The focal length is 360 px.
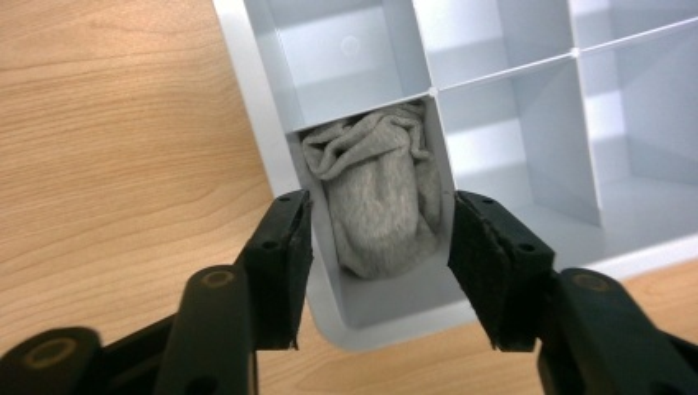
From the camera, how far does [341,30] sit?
8.27 inches

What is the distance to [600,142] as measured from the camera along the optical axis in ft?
0.740

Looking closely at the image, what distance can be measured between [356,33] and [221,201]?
125 millimetres

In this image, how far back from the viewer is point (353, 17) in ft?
0.693

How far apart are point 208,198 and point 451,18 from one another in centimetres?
17.8

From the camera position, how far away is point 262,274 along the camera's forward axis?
0.223 ft

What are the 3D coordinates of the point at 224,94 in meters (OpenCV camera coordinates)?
(-0.068, -0.057, 0.195)

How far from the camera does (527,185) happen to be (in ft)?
0.723

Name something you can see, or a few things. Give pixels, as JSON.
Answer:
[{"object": "crumpled grey sock", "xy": [376, 193]}]

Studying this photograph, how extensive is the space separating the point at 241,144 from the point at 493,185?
14.9 cm

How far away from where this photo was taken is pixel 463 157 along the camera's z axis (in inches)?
8.45

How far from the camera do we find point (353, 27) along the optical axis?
21.1 centimetres

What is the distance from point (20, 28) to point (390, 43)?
0.194 m

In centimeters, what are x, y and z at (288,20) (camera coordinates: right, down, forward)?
(-3.5, -10.2, 20.4)

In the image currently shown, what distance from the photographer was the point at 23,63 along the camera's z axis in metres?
0.179
